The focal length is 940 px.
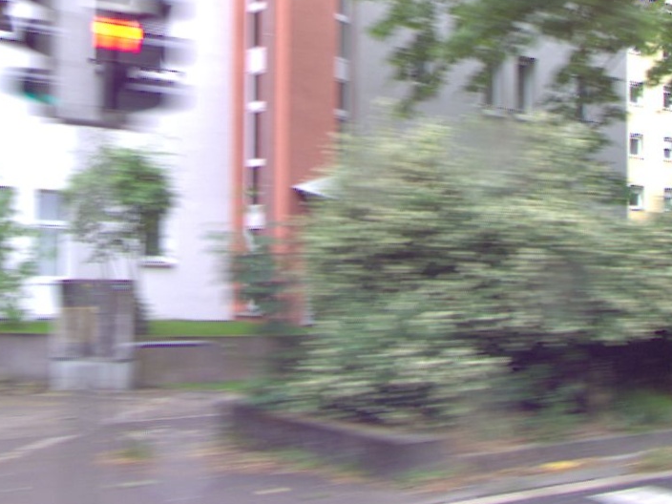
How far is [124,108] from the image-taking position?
5.25m

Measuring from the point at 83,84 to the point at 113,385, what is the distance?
3.19 m

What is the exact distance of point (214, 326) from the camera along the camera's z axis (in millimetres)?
14430

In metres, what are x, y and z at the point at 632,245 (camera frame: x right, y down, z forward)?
(2.41, -0.05, 8.27)

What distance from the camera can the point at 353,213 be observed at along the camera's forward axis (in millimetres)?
8074

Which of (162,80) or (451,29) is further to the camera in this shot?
(451,29)

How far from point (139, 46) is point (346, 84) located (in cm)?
1581

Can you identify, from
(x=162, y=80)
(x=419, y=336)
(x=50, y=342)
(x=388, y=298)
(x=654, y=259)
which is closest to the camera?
(x=162, y=80)

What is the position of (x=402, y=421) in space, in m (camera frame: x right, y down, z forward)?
(0.45, 1.16, 6.83)

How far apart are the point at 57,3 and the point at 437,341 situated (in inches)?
144

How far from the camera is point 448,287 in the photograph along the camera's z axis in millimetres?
7283

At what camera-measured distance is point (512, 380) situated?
751 centimetres

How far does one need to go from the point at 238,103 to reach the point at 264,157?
1.83 m

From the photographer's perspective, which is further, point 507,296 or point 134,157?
point 134,157

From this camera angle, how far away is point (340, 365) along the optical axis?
23.6 feet

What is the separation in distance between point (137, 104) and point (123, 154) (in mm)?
8056

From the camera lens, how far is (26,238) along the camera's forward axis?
14559mm

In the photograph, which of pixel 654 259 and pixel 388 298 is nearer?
pixel 388 298

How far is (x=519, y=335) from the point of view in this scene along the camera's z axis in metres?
7.65

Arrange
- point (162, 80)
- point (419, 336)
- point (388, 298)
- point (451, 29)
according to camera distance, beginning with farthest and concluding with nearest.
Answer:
point (451, 29)
point (388, 298)
point (419, 336)
point (162, 80)

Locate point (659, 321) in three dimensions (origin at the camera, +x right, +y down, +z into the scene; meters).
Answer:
(2.78, 0.58, 8.79)

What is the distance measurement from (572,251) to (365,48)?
14075mm

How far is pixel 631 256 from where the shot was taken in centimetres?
840
